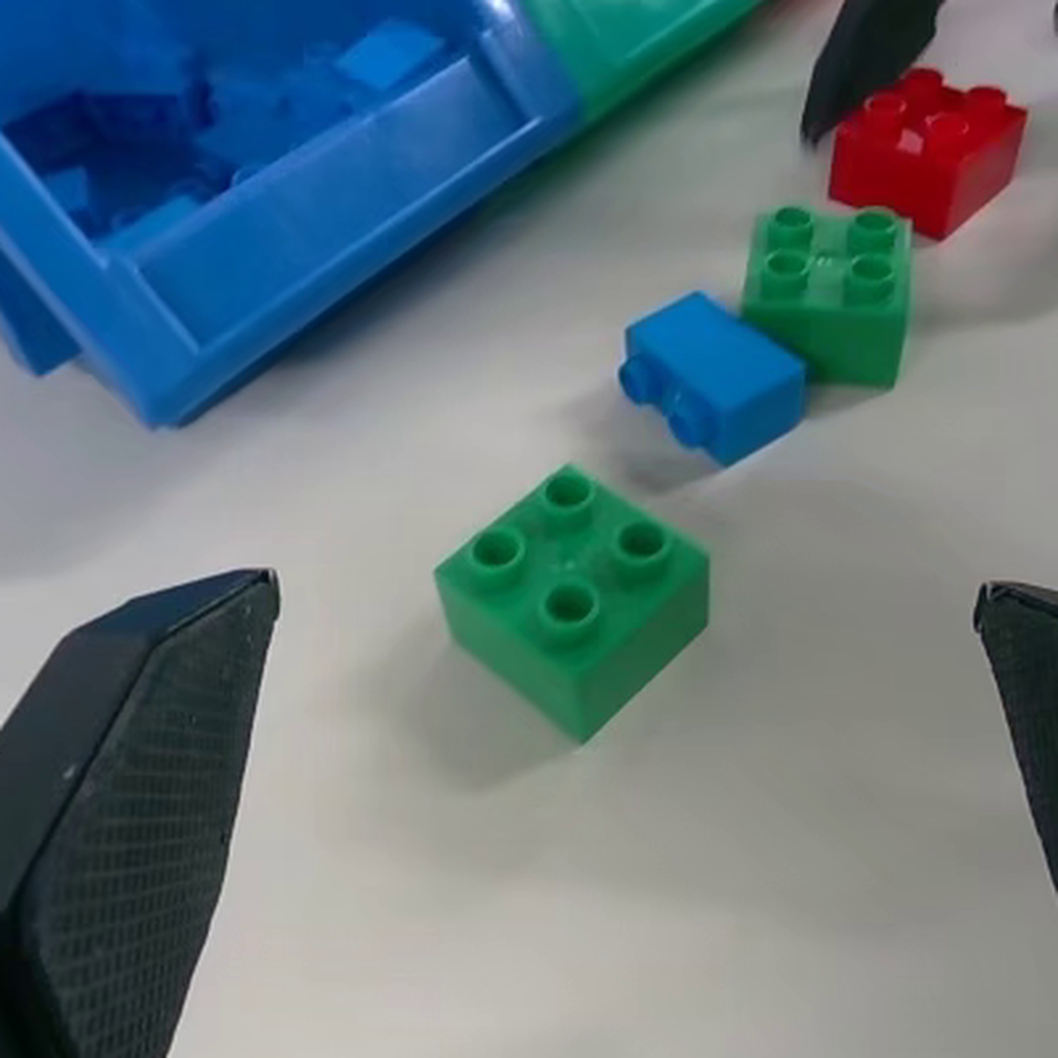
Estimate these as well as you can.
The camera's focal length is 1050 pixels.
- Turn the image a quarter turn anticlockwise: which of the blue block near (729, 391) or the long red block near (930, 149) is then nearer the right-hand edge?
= the blue block
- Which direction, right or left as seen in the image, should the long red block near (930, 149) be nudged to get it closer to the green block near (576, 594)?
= left
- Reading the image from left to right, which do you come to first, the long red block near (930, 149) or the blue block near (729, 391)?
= the blue block
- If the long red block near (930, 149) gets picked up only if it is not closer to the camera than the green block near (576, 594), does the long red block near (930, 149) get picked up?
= yes
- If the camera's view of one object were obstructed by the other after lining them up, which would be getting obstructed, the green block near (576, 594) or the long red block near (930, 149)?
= the long red block
